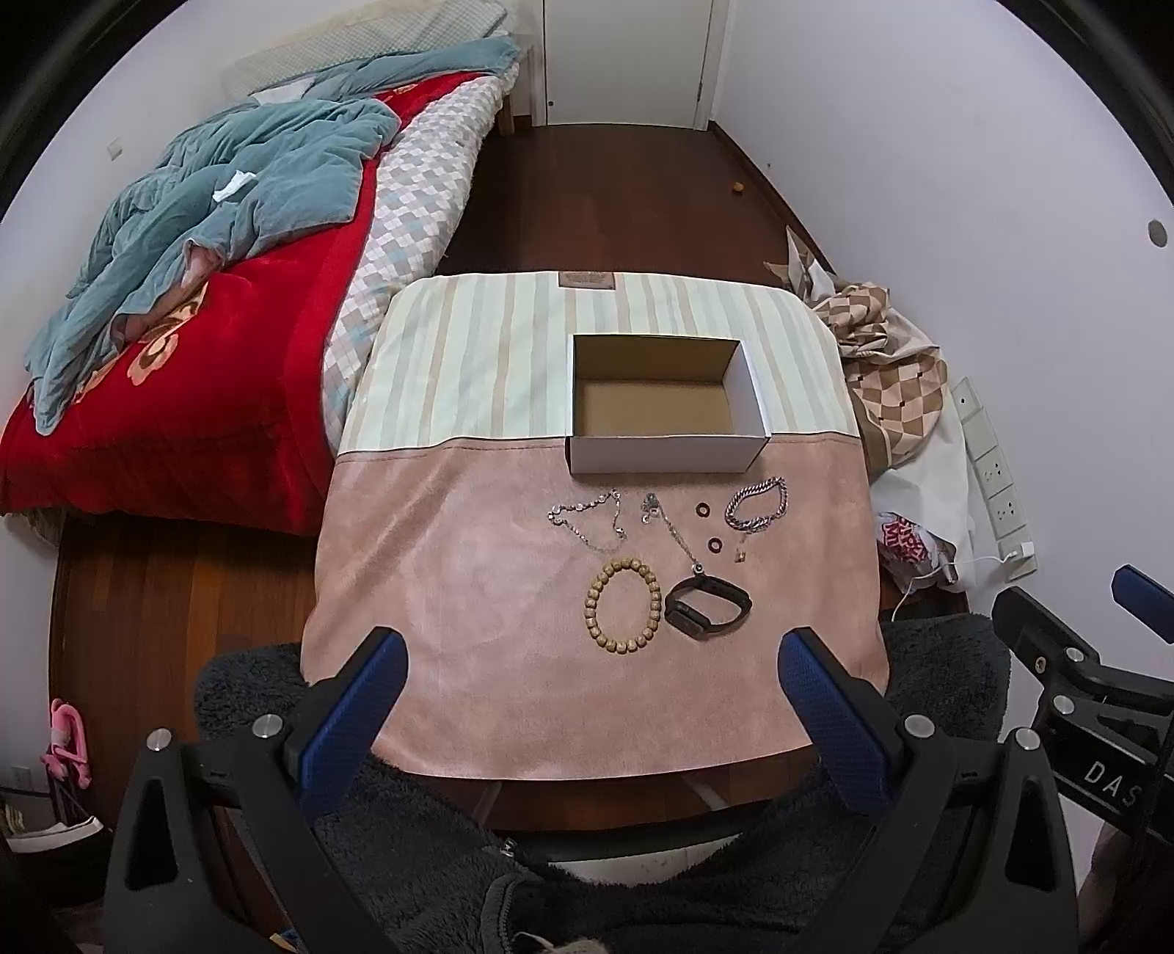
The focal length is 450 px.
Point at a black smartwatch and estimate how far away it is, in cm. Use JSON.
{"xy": [682, 617], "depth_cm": 38.3}
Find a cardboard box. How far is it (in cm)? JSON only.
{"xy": [654, 402], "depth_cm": 47.3}
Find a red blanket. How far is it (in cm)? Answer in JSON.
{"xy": [250, 459], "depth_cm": 49.8}
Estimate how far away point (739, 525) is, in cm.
41.9
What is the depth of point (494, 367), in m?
0.489
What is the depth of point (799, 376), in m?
0.501
